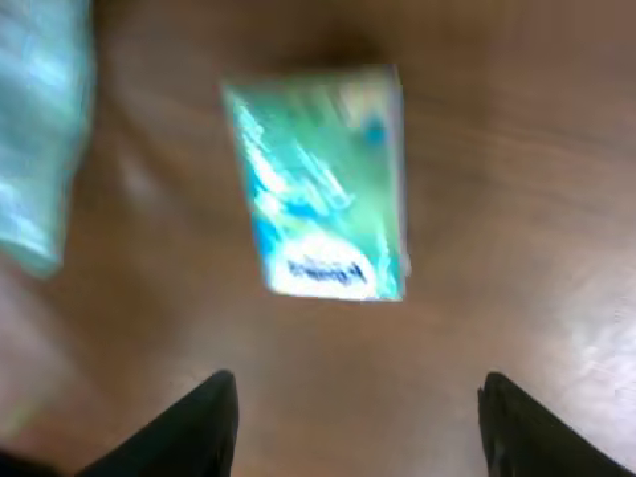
Pixel (335,379) — depth? Measure in m.
~0.222 m
State how much farther from the camera pixel (232,257) is than pixel (518,284). Measure in m.
~0.040 m
Say which is nearer to the lens: pixel (219,325) or pixel (17,440).
Pixel (219,325)
Tell me the distance between the camera and pixel (48,210). Measure in m.
~0.206 m
Distance of pixel (179,102) from the lens? Measure in m.
~0.180 m
Q: distance between pixel (179,102) and pixel (335,379)? Measure in m.
~0.150 m
